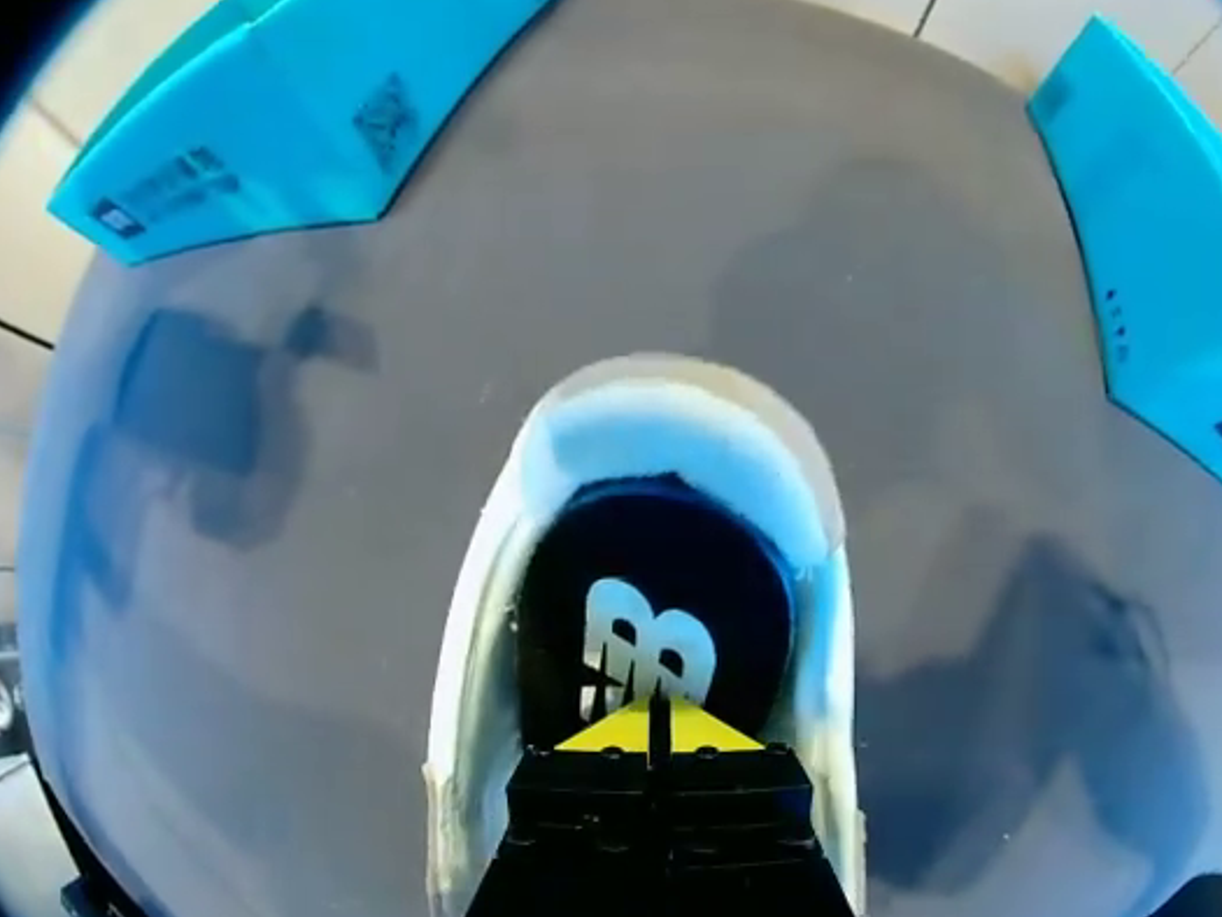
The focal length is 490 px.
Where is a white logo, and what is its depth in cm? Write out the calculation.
Pixel: (631, 638)
Edge pixels: (585, 648), (716, 656)
Span in pixels = √((716 - 585)² + (656 - 648)²) = 131 px
True span ≈ 2.7 cm
Depth = focal length · true span / span in pixels = 490 · 2.7 / 131 = 10.1 cm
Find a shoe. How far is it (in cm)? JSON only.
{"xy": [657, 545], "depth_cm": 8.9}
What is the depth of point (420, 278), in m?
0.184
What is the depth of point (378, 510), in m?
0.174
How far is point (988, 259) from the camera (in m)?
0.192
